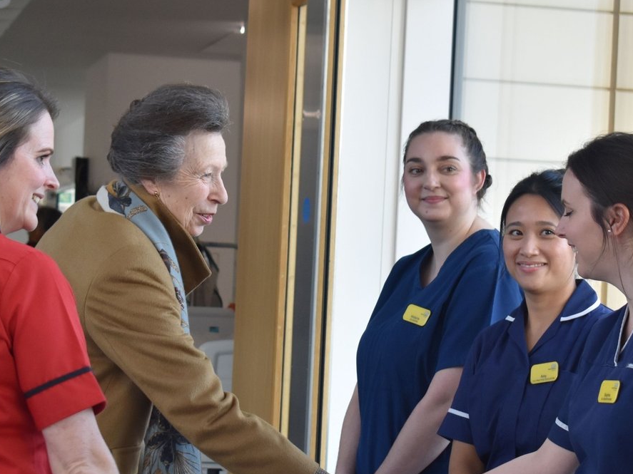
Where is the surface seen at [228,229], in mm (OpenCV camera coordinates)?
(-782, -70, 10514)

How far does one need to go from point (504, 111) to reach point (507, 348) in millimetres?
1313

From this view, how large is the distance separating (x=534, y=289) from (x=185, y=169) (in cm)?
80

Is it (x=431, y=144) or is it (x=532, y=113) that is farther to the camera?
(x=532, y=113)

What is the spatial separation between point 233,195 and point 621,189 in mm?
8220

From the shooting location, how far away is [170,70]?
464 inches

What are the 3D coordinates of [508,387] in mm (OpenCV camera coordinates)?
(409, 321, 2498)

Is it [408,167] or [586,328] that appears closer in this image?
[586,328]

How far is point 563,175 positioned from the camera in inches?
99.4

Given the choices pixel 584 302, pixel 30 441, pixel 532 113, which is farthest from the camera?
pixel 532 113

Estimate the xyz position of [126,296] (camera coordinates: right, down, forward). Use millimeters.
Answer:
(-334, 106, 2080)

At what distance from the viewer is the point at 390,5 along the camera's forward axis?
389cm

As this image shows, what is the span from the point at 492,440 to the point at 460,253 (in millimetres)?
504

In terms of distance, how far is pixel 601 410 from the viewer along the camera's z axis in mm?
1933

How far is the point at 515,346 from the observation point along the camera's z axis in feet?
8.27

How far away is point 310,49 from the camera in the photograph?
156 inches

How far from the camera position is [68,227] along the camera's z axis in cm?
221

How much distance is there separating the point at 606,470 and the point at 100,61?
10.9 meters

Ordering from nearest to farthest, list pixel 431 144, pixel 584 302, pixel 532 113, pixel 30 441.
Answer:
pixel 30 441, pixel 584 302, pixel 431 144, pixel 532 113

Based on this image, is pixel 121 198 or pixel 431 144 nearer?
pixel 121 198

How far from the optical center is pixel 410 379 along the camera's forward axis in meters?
2.84

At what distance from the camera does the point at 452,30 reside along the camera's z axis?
12.9 feet

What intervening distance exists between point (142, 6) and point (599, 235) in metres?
7.85
